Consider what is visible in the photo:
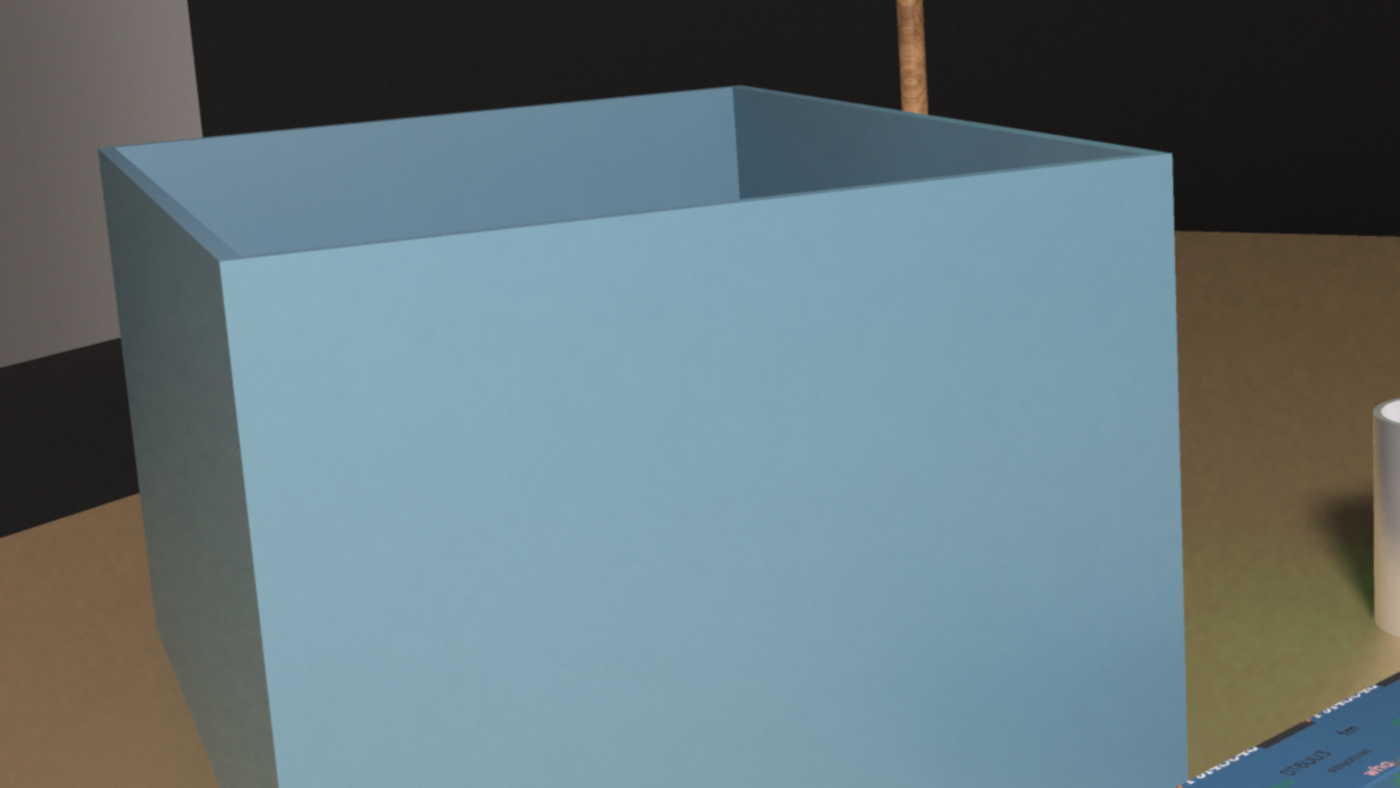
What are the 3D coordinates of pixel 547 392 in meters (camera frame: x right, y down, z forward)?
(-0.045, 0.000, 0.684)

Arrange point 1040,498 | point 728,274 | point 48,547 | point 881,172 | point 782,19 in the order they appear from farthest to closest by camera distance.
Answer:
point 782,19
point 48,547
point 881,172
point 1040,498
point 728,274

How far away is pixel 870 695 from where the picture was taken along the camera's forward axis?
0.736 metres

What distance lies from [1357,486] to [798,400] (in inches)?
21.27

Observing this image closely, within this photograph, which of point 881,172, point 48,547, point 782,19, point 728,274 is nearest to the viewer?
point 728,274

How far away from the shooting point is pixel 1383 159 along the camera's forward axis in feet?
12.002

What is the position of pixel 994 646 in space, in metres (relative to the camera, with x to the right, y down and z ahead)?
(0.095, 0.081, 0.748)

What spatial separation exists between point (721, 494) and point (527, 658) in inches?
3.02

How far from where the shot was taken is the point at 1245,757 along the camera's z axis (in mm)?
720

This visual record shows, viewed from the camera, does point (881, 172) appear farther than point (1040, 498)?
Yes

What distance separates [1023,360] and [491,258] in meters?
0.176

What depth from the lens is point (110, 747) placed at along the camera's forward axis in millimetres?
911

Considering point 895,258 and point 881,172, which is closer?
point 895,258

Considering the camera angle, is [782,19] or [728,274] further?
[782,19]

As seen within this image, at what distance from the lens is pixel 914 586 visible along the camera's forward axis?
28.92 inches

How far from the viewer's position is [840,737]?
73.6 cm

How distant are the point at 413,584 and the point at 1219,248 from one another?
1325 millimetres

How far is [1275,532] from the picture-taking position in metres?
1.091

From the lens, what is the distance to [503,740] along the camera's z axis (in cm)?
69.9

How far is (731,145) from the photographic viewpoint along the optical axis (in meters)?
1.106

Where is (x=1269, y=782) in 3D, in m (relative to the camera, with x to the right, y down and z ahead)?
(0.171, 0.117, 0.700)

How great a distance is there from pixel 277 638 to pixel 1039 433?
247 mm

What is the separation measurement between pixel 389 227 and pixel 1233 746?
450mm
